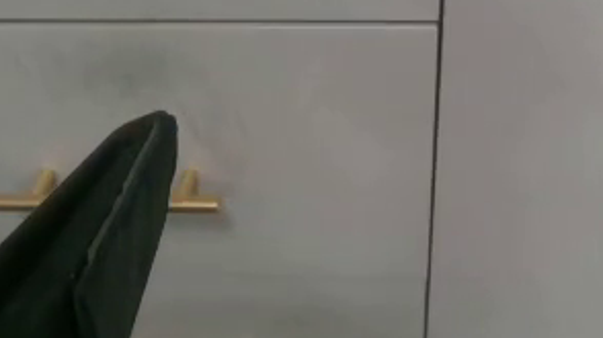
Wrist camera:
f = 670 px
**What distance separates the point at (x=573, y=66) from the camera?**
I'd say 14.0 inches.

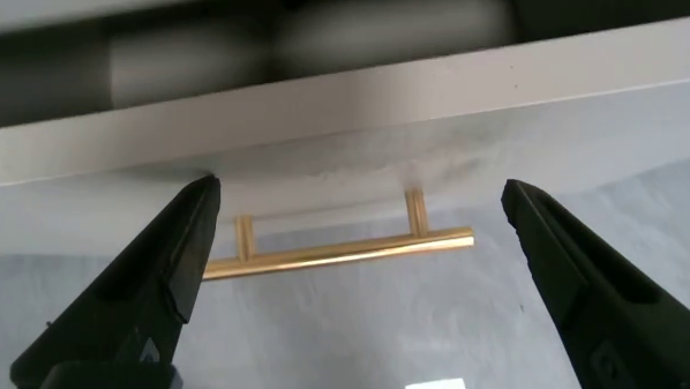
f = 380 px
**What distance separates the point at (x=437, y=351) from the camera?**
I'd say 11.0 inches.

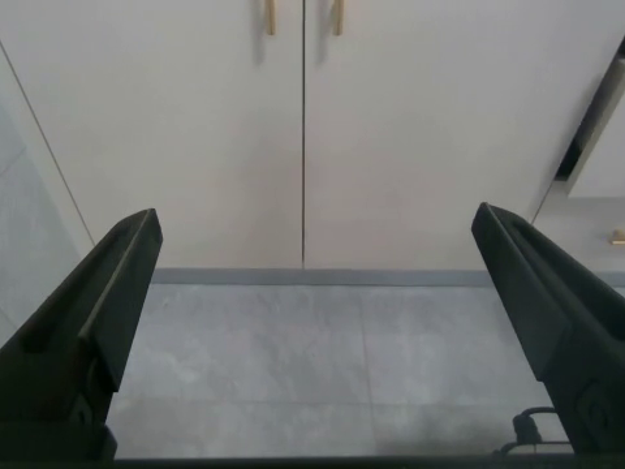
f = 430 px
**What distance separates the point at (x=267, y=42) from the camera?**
I'd say 22.1 inches.

